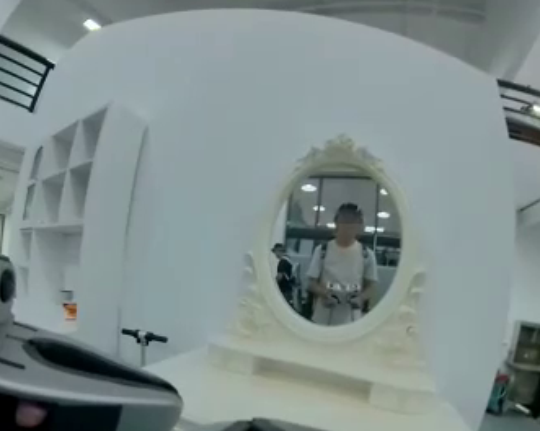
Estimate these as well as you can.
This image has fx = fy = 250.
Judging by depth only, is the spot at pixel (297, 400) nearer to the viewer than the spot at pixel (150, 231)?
yep
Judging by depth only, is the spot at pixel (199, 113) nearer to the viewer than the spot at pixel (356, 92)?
nope
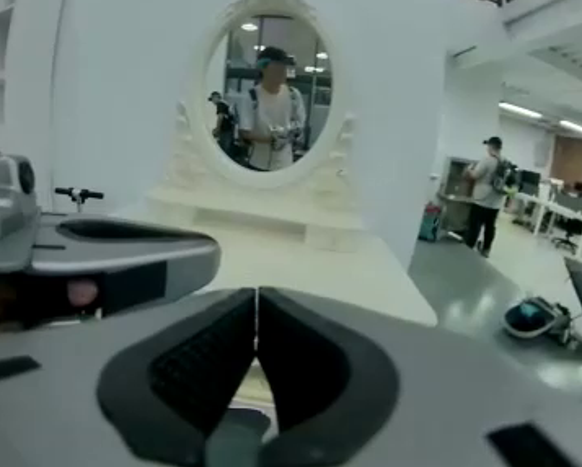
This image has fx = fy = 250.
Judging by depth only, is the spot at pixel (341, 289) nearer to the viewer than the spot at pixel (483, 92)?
yep
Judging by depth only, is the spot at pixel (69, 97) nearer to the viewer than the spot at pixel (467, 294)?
yep
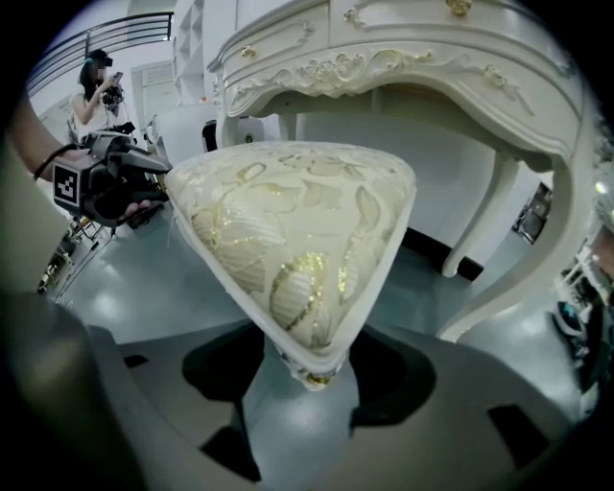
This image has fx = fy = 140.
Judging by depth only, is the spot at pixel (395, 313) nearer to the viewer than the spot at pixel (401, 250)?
yep
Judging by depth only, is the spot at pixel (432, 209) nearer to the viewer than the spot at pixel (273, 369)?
nope
